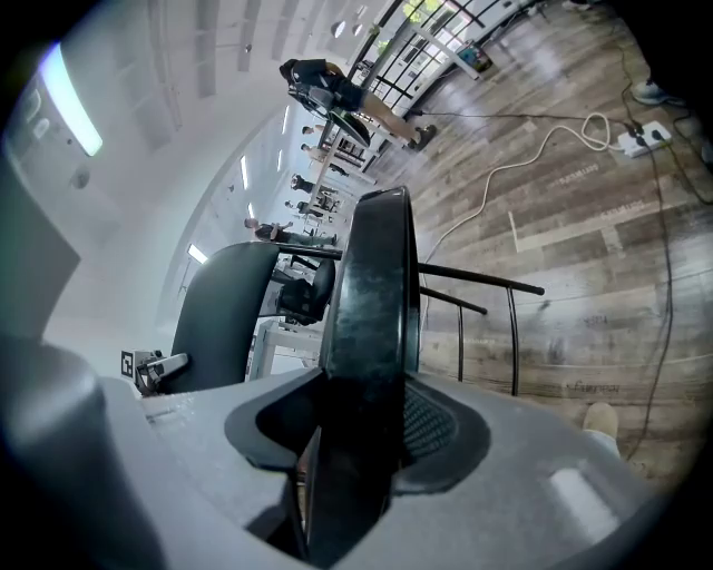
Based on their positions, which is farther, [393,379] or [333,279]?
[333,279]

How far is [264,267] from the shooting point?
308mm

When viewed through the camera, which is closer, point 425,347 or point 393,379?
point 393,379

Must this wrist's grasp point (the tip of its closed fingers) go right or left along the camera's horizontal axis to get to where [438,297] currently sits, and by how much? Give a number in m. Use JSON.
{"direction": "right", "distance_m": 0.278}

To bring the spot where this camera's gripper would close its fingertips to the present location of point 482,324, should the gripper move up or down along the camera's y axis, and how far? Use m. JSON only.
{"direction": "down", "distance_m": 0.101}

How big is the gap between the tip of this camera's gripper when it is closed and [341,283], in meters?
0.055

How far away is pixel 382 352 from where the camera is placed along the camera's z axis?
0.305ft

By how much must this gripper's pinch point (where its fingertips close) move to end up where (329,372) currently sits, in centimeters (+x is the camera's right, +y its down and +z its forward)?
(-1.2, 0.1, -1.0)

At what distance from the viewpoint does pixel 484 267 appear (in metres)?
0.627

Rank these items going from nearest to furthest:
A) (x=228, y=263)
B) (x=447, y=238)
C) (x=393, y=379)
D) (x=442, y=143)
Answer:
(x=393, y=379)
(x=228, y=263)
(x=447, y=238)
(x=442, y=143)

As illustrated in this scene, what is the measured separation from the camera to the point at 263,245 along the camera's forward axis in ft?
1.051

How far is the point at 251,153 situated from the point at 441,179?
5097mm

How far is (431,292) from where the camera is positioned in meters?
0.544

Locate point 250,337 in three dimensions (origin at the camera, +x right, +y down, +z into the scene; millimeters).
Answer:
(-211, 100, 282)

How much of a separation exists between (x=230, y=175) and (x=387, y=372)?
212.55 inches

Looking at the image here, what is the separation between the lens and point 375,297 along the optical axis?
10.2 cm

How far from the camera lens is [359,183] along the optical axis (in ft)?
10.225

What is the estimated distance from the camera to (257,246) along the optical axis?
31.7cm

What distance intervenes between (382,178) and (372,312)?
7.963ft

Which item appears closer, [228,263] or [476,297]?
[228,263]

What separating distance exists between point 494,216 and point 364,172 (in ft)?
10.119

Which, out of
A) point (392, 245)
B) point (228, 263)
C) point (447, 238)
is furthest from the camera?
point (447, 238)

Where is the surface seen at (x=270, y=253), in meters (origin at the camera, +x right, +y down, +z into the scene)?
(-0.183, -0.067, 0.316)

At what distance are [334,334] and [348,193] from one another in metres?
3.813

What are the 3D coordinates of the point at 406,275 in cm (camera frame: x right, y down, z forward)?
(2.9, -0.6, 10.3)

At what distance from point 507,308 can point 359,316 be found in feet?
2.225

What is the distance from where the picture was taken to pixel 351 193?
136.66 inches
